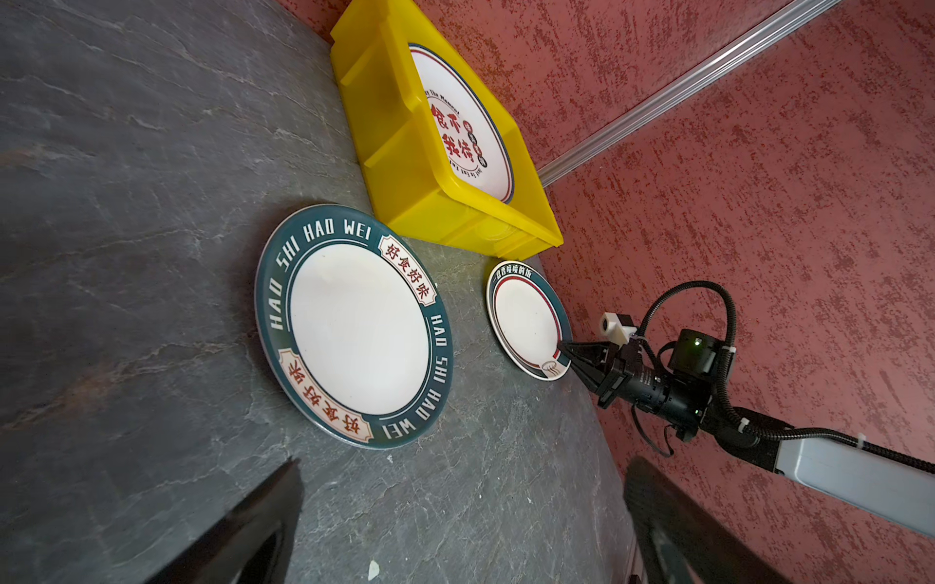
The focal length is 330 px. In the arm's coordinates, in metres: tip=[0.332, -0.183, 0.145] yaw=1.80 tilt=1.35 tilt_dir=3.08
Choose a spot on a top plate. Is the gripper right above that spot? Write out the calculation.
Top plate: pixel (352, 317)
Where the gripper would land: (236, 529)
Gap right in the picture ~ 0.023 m
Gap up in the picture ~ 0.131 m
Picture right, in the arm's axes = (cos(yaw), sin(yaw)) = (cos(1.80), sin(1.80)) = (-0.227, 0.974)
Picture up, in the arm's axes = (-sin(yaw), cos(yaw)) = (-0.974, -0.227)
Move = gap right * picture right + gap up * picture up = 0.023 * (-0.227, 0.974) + 0.131 * (-0.974, -0.227) = (-0.133, -0.007) m
Target = tip + move = (0.332, -0.183) + (-0.133, -0.007) = (0.199, -0.190) m
Distance to move = sqrt((-0.133)**2 + (-0.007)**2) = 0.133 m
Lined up (within 0.02 m)? 0.133 >= 0.02, so no
